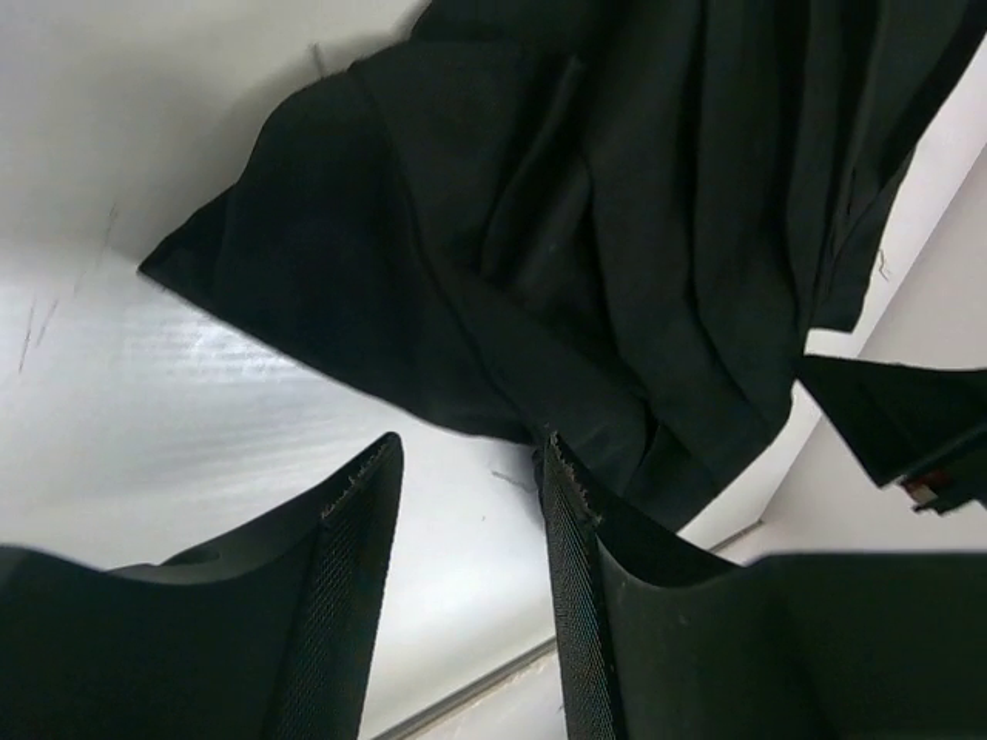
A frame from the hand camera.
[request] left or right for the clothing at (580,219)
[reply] right
